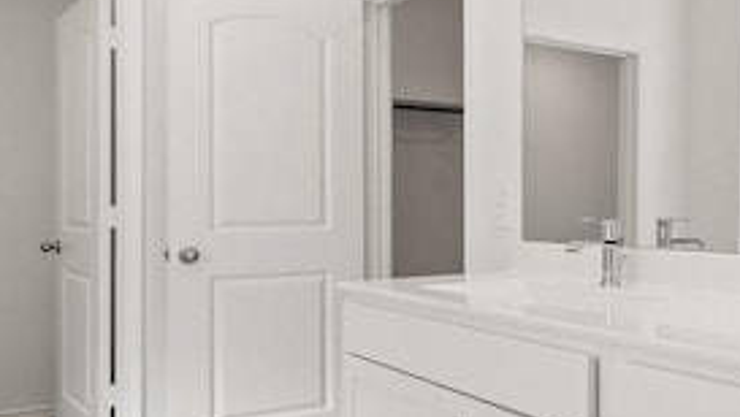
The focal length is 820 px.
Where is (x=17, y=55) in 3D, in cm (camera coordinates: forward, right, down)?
(397, -159, -70)

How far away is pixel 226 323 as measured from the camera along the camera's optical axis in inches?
120

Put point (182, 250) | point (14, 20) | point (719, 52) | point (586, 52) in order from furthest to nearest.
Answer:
point (14, 20) → point (182, 250) → point (586, 52) → point (719, 52)

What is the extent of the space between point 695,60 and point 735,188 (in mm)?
313

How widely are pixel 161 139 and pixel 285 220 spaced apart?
1.72ft

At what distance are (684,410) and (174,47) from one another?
2297 millimetres

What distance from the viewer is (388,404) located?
75.5 inches

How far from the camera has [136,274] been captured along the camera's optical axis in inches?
117

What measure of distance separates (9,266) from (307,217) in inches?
64.6

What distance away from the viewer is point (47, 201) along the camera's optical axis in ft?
13.2

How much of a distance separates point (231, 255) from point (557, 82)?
1391mm

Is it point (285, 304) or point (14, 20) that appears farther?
point (14, 20)

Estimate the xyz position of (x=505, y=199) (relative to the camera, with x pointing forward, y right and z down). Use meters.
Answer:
(2.48, 0.42, -0.03)

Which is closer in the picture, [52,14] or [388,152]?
[388,152]

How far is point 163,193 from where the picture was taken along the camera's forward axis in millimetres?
3022

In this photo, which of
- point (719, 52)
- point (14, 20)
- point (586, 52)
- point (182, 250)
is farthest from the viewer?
point (14, 20)

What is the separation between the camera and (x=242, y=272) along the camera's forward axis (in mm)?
3062

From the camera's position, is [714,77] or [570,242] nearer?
[714,77]

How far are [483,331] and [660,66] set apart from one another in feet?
2.71

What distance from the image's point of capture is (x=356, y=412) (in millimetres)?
2067

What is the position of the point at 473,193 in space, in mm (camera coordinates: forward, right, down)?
(2633, 339, -47)

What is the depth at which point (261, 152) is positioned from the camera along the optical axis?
309 centimetres

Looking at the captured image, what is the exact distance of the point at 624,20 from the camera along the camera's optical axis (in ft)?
6.69
